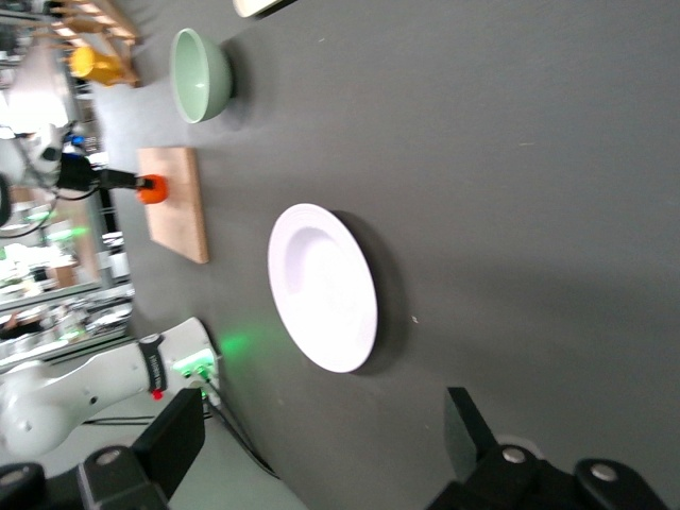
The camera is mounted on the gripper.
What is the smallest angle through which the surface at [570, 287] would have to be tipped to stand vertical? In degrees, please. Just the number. 90
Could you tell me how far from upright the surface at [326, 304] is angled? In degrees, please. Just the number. 83
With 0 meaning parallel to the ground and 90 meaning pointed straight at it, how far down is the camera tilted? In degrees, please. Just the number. 38
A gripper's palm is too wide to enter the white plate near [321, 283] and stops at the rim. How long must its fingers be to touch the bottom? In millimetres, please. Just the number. 22
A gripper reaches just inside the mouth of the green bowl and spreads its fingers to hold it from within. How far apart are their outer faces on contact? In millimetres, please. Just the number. 124
